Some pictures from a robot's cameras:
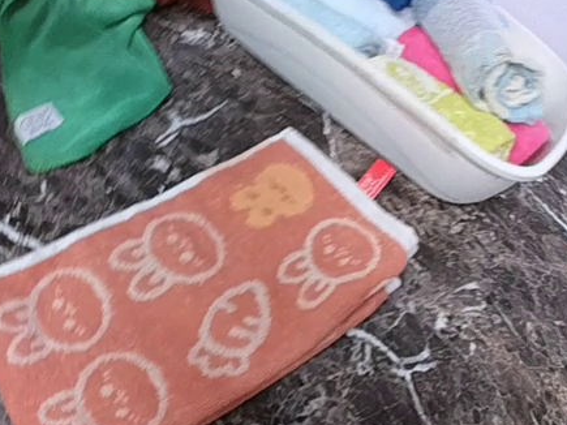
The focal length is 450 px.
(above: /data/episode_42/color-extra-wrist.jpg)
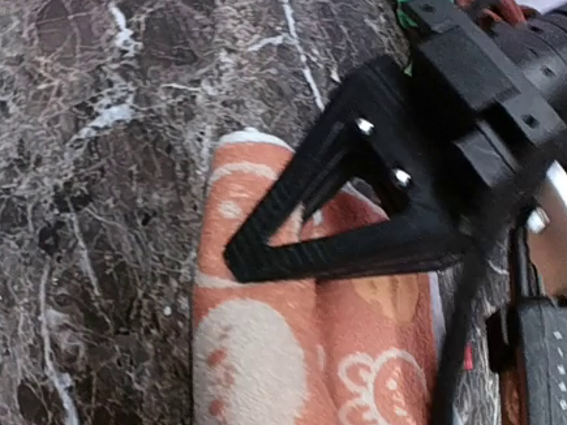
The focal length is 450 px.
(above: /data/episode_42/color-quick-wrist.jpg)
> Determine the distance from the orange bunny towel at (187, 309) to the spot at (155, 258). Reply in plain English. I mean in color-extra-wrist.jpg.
Just about 3.5 centimetres.
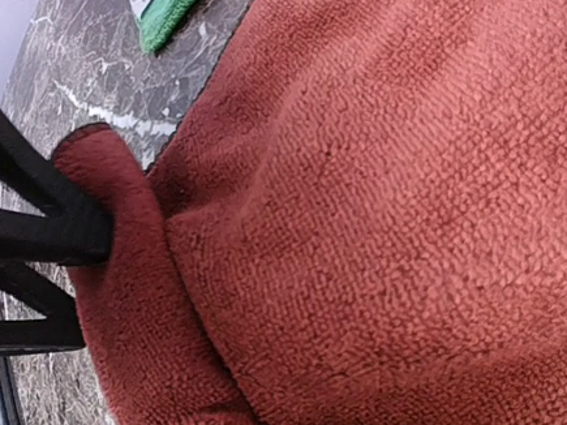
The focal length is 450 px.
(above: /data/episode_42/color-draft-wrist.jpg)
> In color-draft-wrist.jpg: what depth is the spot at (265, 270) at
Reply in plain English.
8.5 centimetres, roughly.
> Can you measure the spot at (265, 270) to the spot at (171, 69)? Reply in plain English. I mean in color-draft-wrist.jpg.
~11.2 centimetres
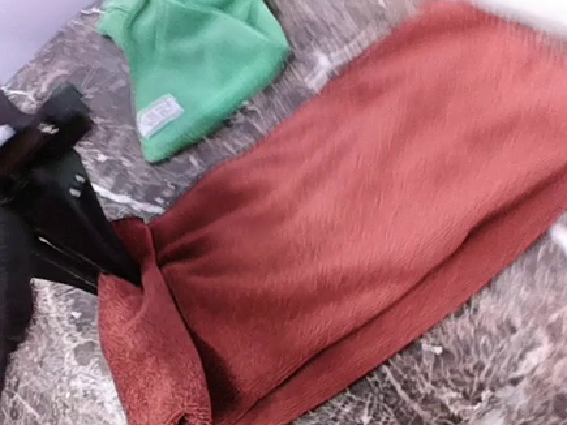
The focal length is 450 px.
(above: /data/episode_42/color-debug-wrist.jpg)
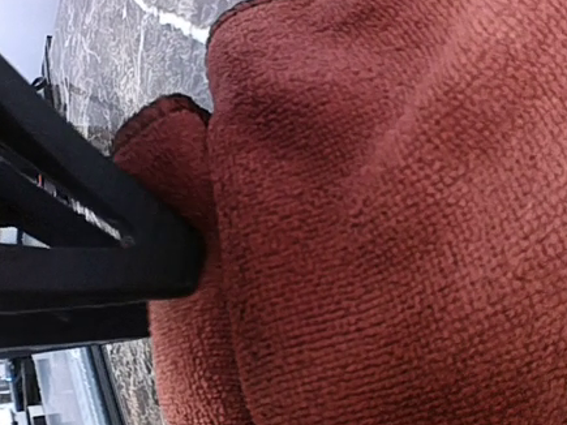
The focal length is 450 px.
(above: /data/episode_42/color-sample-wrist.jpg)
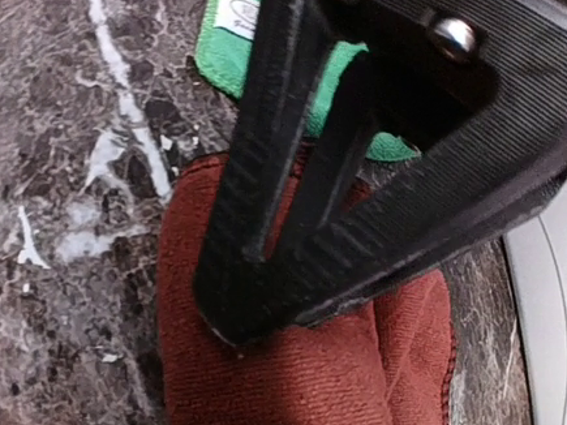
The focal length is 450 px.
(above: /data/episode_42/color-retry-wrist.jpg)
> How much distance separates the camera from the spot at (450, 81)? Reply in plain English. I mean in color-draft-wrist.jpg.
Roughly 6.8 centimetres from the viewpoint.
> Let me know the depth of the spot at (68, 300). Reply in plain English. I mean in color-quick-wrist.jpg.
That's 13.4 centimetres.
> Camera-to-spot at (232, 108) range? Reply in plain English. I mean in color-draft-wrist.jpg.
That's 11.4 centimetres.
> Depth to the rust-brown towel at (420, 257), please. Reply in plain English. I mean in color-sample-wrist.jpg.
I'd say 6.9 centimetres.
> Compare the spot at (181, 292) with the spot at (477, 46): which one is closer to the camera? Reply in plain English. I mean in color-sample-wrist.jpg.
The spot at (477, 46) is closer to the camera.
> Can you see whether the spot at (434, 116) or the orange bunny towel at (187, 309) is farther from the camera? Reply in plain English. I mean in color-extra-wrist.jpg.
The spot at (434, 116) is farther.
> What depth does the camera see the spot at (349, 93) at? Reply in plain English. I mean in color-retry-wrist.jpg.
Roughly 10.6 centimetres from the viewpoint.
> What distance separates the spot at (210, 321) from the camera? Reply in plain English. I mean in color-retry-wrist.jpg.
8.1 centimetres from the camera.
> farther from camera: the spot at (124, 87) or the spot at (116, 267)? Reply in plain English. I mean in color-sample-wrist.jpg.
The spot at (124, 87), by depth.
